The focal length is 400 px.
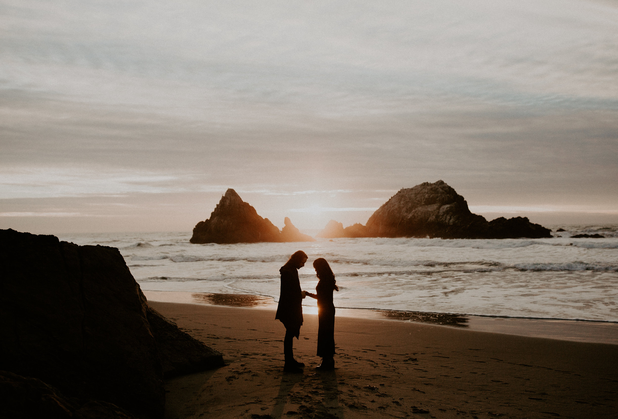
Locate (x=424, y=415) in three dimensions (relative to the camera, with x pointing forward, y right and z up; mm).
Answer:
(4031, 1170, -2077)

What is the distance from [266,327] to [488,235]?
41.1 metres

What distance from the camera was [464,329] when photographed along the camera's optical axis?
28.0 feet

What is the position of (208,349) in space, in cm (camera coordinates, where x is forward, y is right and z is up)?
(554, -140, -194)

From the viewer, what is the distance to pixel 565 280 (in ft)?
50.1

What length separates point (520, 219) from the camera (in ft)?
144

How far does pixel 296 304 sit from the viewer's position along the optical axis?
5656mm

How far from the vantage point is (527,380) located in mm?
5258

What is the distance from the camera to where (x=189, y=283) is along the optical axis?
1816cm

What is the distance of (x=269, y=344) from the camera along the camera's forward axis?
708 cm

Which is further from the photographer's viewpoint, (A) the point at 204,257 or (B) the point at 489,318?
(A) the point at 204,257

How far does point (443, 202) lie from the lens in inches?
2119

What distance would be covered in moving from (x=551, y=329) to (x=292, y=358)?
20.3ft

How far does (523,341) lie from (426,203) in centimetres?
4992

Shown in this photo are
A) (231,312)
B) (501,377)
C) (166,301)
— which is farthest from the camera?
(166,301)

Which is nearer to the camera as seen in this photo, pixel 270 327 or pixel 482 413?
pixel 482 413

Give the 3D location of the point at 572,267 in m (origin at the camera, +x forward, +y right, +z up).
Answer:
(19.11, 12.62, -2.77)

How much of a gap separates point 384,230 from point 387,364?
54.3 m

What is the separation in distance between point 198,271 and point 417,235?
3698cm

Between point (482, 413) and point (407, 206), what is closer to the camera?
point (482, 413)

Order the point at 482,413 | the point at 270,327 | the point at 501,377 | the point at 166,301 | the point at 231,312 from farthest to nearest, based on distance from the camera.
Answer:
1. the point at 166,301
2. the point at 231,312
3. the point at 270,327
4. the point at 501,377
5. the point at 482,413

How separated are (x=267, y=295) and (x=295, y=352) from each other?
7814mm

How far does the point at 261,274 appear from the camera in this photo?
67.5 feet
